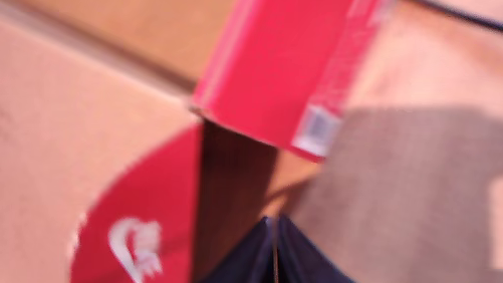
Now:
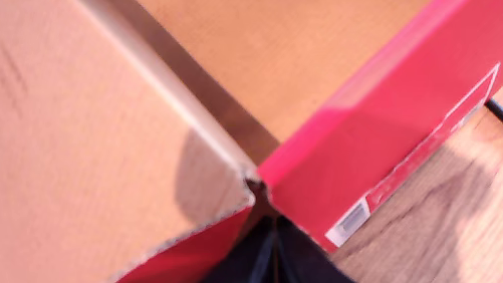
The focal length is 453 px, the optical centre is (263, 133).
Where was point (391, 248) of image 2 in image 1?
[354, 152]
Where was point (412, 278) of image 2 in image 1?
[378, 170]
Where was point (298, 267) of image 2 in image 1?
on the gripper
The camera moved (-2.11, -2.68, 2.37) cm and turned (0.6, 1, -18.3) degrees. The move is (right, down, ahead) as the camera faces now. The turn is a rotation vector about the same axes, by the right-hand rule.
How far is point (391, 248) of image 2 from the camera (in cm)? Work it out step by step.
Same point in image 1: (354, 152)
Lens distortion: small
With the camera's turn undone = (354, 152) rotated by (-0.6, -1, 18.3) degrees = (335, 183)
Parallax in y = 183 − 248 = -65 px
Pixels from centre = 183 − 133 = 50 px
Depth = (focal length × move down − pixels from centre × move ahead) / parallax = (453 × (-2.68) − 50 × 2.37) / (-65) = (-1214.04 − 118.5) / (-65) = -1332.54 / (-65) = 20.5 cm
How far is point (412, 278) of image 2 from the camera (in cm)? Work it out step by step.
Same point in image 1: (378, 170)
Lens distortion: small
With the camera's turn undone = (378, 170) rotated by (-0.6, -1, 18.3) degrees = (352, 207)
Parallax in y = 207 − 278 = -71 px
Pixels from centre = 207 − 133 = 74 px
Depth = (focal length × move down − pixels from centre × move ahead) / parallax = (453 × (-2.68) − 74 × 2.37) / (-71) = (-1214.04 − 175.38) / (-71) = -1389.42 / (-71) = 19.6 cm
